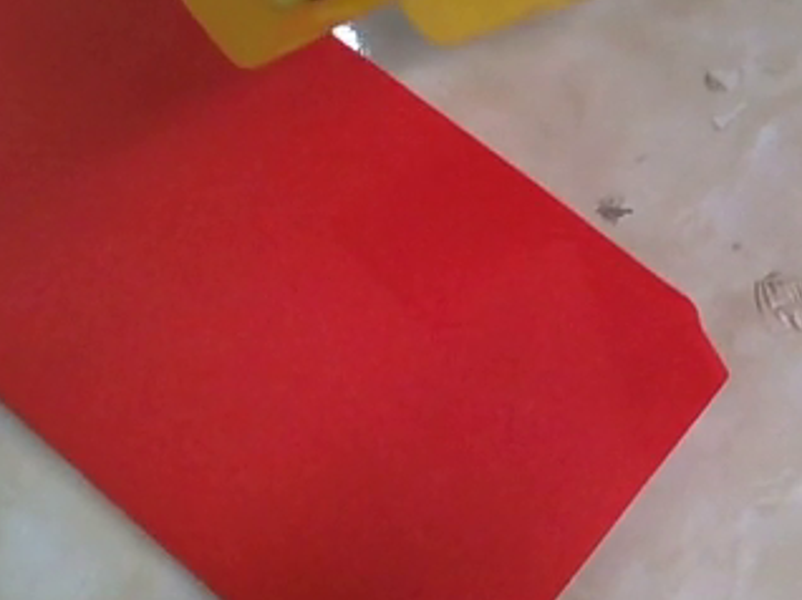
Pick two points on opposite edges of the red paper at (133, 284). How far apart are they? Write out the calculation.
Actual size: about 10.0 cm
Edges: (21, 415), (340, 47)
Apparent size = sqrt((340 - 21)^2 + (415 - 47)^2) = 487 px
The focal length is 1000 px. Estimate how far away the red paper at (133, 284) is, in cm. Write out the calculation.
Depth = focal length * actual size / apparent size = 1000 * 10.0 / 487 = 20.5 cm
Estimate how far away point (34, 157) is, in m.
0.194
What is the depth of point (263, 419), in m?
0.184
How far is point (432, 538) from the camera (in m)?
0.182
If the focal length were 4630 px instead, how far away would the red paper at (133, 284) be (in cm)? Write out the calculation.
Depth = focal length * actual size / apparent size = 4630 * 10.0 / 487 = 95.1 cm
